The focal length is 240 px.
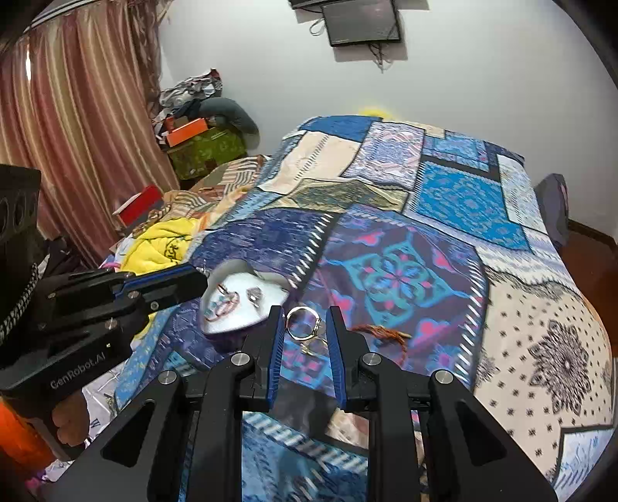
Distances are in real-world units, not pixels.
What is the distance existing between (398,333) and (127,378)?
334 mm

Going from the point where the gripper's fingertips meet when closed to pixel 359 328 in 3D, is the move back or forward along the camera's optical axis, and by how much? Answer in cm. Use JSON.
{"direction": "forward", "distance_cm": 9.0}

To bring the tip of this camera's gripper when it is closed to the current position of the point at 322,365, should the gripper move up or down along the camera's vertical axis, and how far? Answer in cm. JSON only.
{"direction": "down", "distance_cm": 6.5}

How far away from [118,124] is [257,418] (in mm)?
2055

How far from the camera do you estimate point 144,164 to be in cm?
146.5

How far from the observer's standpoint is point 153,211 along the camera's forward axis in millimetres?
885

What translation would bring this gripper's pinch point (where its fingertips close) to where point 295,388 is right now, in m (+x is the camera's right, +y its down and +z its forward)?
(-0.007, 0.082, 0.060)

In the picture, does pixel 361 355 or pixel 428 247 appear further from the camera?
pixel 428 247

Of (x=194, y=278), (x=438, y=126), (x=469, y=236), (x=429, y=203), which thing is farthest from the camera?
(x=438, y=126)

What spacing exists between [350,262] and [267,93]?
1.606 m

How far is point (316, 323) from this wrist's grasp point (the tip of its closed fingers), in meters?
0.112

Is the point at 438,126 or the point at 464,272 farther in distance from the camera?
the point at 438,126

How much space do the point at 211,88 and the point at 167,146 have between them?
540 millimetres

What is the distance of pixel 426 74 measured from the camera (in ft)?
2.834

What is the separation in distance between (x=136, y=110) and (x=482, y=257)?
7.098 feet

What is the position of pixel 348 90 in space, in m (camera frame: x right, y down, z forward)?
(0.281, -0.977, 1.148)

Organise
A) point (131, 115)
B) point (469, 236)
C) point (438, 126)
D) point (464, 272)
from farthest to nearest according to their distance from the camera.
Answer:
point (131, 115), point (438, 126), point (469, 236), point (464, 272)

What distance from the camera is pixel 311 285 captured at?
264mm

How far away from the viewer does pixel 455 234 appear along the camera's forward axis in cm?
31.7

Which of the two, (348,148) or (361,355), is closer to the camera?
(361,355)

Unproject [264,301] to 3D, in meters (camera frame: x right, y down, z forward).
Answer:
(-0.037, 0.046, 0.236)

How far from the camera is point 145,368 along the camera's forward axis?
22.8 centimetres

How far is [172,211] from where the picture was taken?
0.877 metres

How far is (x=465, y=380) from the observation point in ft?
0.497

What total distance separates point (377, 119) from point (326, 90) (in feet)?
2.603

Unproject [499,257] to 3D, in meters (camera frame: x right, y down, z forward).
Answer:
(0.291, 0.003, 0.261)

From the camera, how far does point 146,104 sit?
1.383 m
